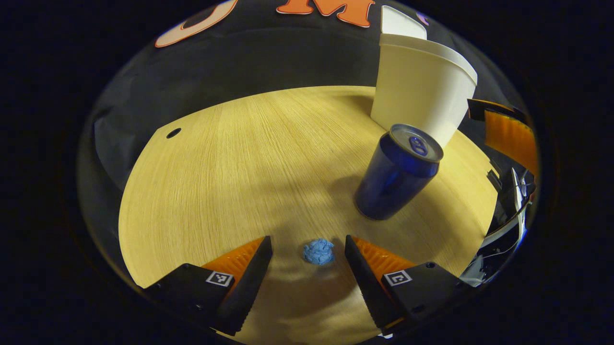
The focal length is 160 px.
closer: the surface at x=396, y=241 or the surface at x=410, y=92: the surface at x=396, y=241
closer: the surface at x=393, y=104 or the surface at x=244, y=198: the surface at x=244, y=198
closer: the surface at x=434, y=184 or the surface at x=217, y=275: the surface at x=217, y=275
